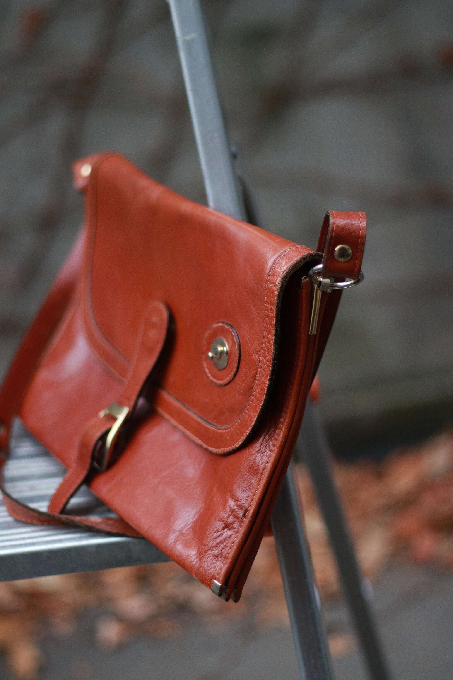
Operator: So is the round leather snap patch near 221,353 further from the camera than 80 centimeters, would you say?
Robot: No
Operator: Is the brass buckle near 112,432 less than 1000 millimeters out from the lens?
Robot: Yes
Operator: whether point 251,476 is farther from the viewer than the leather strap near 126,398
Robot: No
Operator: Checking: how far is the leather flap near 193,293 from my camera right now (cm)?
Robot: The depth is 55.0 centimeters.
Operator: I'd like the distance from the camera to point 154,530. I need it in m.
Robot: I'd say 0.508 meters.
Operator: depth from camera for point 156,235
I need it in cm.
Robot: Somewhere near 58.6 centimeters.
